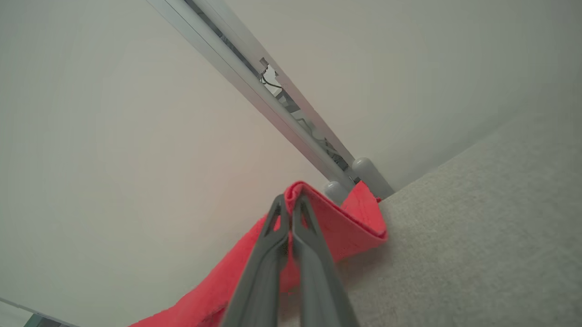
Could you estimate how far pixel (216, 44) is from the camera?
Answer:
337 millimetres.
Which one's further back, pixel (67, 153) or pixel (465, 21)?
Answer:
Pixel (67, 153).
How far away does pixel (193, 47) sit from the point where this was shot?
Answer:
334 millimetres.
Looking at this photo, is pixel (283, 136) or pixel (139, 229) farther from where the picture was taken?
Answer:
Pixel (139, 229).
What distance separates pixel (139, 229) from pixel (216, 44)?
Answer:
429 millimetres.
